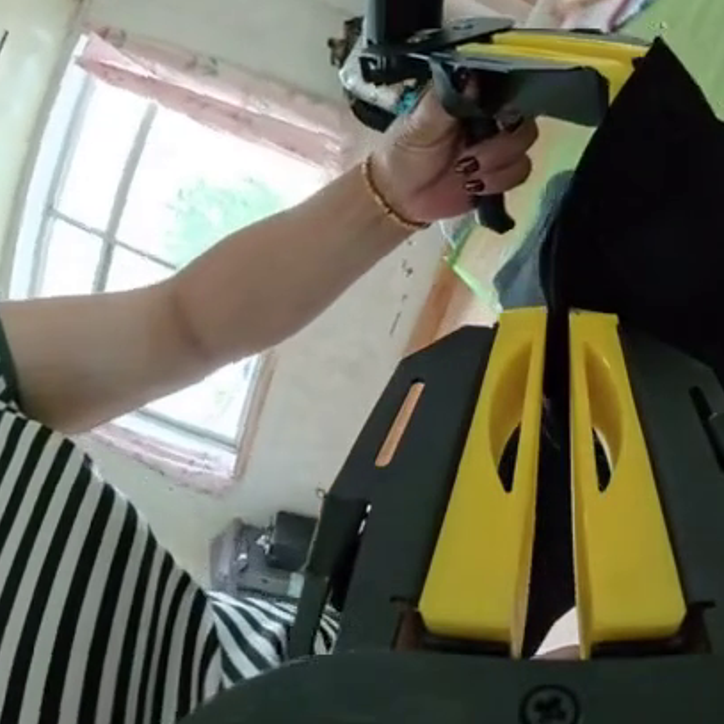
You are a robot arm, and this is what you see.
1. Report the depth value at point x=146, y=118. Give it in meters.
Roughly 4.468 meters.
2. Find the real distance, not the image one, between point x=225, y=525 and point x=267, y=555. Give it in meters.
Roughly 0.971 meters.
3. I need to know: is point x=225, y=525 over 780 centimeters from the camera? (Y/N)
N.
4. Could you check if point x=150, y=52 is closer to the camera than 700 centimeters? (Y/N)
Y.
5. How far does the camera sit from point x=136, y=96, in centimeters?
Roughly 439.4 centimeters.
